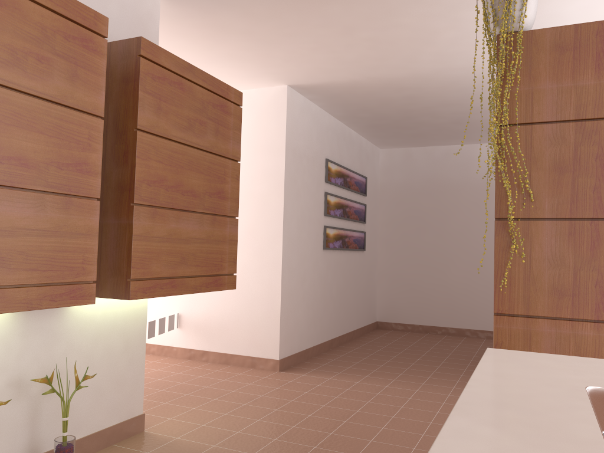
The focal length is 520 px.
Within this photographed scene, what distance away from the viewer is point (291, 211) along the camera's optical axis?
4700mm

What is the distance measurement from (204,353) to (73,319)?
2.41 m

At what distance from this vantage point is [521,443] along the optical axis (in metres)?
0.69

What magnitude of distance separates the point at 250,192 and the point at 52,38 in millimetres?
2821

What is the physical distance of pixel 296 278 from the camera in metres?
4.81

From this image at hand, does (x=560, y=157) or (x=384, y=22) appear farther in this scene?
(x=384, y=22)

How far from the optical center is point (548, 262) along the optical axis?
2.13 m

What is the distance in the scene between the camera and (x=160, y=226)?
2.52m

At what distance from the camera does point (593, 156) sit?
208 cm

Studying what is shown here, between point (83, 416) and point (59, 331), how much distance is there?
470 millimetres

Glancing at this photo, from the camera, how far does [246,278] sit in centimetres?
467

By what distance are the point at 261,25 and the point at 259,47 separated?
37 cm

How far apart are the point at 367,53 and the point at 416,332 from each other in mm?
4252

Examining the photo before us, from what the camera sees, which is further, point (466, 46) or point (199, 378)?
point (199, 378)

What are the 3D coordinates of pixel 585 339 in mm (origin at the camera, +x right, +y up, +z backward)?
(1115, -445, -2058)

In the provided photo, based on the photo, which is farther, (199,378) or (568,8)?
(199,378)

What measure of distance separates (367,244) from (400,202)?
851 millimetres

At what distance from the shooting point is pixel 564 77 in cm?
214

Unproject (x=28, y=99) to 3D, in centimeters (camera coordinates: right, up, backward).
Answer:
(-97, 45, -186)

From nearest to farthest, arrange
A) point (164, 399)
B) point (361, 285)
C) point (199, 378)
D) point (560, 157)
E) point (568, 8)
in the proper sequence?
1. point (560, 157)
2. point (568, 8)
3. point (164, 399)
4. point (199, 378)
5. point (361, 285)

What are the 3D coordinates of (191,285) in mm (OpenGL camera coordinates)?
(-580, -311, -2744)

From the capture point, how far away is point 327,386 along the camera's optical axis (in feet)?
13.3

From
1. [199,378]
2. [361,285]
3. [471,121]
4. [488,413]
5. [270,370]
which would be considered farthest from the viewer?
[361,285]
